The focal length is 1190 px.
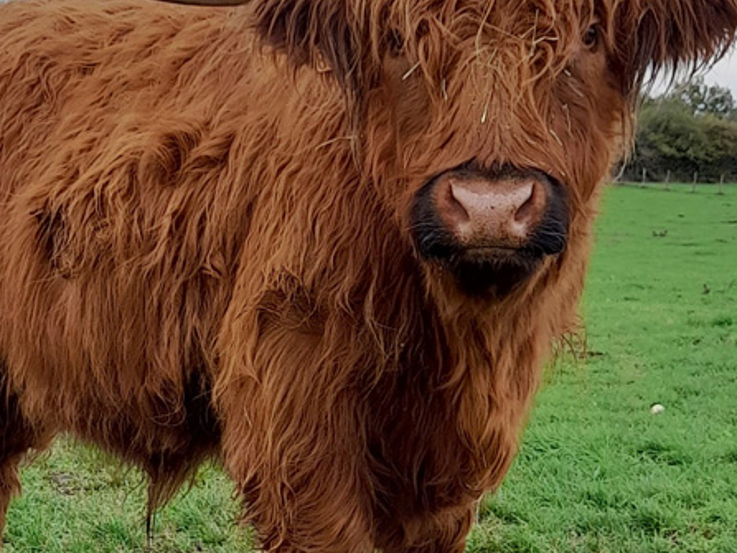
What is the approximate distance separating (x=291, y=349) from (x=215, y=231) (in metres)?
0.41

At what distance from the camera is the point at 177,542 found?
509cm

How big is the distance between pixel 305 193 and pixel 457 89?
24.0 inches

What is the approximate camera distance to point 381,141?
2705 millimetres

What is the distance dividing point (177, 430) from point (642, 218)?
26.4 metres

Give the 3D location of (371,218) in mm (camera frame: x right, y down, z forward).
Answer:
(8, -140, 2843)

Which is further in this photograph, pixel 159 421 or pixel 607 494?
pixel 607 494

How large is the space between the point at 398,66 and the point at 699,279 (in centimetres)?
1520

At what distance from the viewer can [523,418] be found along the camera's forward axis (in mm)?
3305

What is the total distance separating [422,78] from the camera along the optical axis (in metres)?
2.56

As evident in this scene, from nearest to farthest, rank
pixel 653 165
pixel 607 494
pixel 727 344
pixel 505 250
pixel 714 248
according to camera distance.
pixel 505 250 → pixel 607 494 → pixel 727 344 → pixel 714 248 → pixel 653 165

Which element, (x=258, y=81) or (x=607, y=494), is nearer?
(x=258, y=81)

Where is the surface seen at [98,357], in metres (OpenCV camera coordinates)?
(-0.77, 0.23, 3.37)

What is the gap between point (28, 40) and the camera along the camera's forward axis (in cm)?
393

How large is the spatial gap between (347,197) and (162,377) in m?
0.82

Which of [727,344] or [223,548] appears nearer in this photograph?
[223,548]

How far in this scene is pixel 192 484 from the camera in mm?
3796

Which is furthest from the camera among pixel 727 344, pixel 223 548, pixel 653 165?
pixel 653 165

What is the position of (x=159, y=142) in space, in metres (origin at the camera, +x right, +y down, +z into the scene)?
(-0.58, -0.37, 3.30)

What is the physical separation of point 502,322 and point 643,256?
1792 centimetres

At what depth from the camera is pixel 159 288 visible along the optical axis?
129 inches

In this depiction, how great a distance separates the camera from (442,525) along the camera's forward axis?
340 centimetres

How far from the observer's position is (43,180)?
350cm
